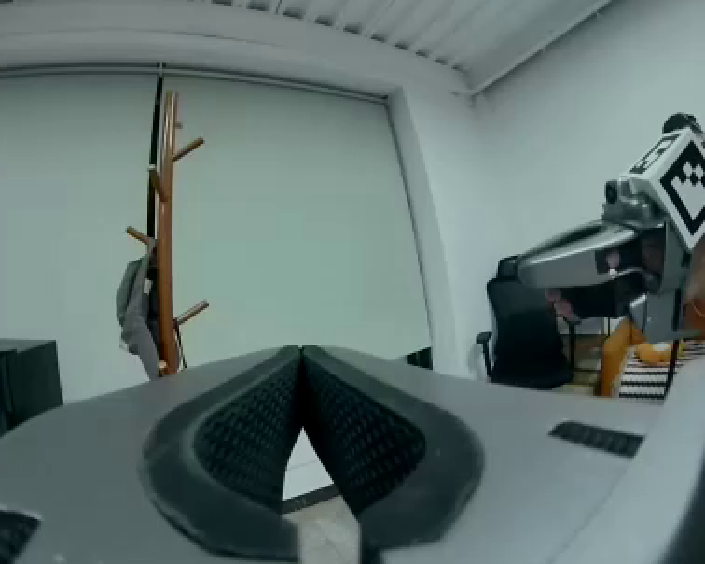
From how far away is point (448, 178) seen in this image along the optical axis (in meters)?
1.931

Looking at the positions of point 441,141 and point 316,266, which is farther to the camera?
point 441,141

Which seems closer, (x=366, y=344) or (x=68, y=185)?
(x=68, y=185)

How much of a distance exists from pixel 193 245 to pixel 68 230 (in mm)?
656

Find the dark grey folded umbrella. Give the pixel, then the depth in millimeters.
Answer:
(140, 305), 465 millimeters

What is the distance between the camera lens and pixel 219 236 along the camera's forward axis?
4.391ft

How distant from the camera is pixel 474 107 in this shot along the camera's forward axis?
2.281 m

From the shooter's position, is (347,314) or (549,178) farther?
(549,178)

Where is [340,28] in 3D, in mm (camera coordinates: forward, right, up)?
(1458, -20, 1735)

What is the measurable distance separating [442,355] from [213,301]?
4.904 feet

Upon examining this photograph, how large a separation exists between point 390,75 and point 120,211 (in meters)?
2.005

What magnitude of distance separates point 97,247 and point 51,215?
0.312 metres

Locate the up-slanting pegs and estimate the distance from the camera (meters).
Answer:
[191, 316], 0.554 meters

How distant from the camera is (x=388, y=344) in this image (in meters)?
1.848

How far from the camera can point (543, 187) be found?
2028 millimetres

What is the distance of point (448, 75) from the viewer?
2.042 metres

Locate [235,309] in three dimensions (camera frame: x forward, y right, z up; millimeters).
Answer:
(1387, -588, -156)

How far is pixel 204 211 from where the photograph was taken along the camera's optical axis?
51.06 inches

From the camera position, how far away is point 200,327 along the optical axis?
4.274 ft
